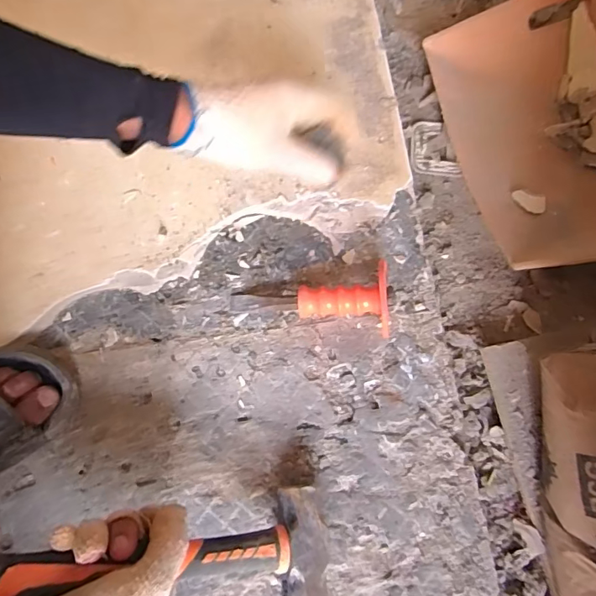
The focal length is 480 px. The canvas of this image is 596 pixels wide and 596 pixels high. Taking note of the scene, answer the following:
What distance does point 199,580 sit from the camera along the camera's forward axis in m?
0.46

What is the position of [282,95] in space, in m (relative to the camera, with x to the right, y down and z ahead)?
(-0.013, -0.169, 0.403)

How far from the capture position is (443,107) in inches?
27.38

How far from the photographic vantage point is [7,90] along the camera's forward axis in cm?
32.9

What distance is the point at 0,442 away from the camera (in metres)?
0.45

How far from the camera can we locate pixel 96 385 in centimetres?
51.0

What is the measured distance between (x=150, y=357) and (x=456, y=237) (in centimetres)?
42.3

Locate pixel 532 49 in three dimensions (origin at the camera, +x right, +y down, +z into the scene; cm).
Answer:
(34.7, -36.7, 71.3)

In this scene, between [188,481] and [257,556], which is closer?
[257,556]

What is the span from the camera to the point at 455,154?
688 mm

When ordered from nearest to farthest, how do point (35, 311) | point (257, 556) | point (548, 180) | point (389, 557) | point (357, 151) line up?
point (257, 556)
point (389, 557)
point (35, 311)
point (357, 151)
point (548, 180)

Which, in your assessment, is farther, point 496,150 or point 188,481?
point 496,150

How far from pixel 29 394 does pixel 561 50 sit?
84.5 centimetres

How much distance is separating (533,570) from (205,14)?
2.577ft

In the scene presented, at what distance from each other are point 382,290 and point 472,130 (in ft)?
1.14

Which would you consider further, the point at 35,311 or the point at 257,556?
the point at 35,311

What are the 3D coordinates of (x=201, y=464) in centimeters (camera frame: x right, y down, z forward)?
(-9.8, 16.9, 48.9)

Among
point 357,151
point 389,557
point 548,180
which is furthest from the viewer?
point 548,180

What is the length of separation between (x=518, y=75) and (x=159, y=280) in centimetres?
59.1

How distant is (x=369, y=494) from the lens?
1.571ft

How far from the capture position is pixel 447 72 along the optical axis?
692 millimetres

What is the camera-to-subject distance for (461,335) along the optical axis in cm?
60.4

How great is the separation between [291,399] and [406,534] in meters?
0.17
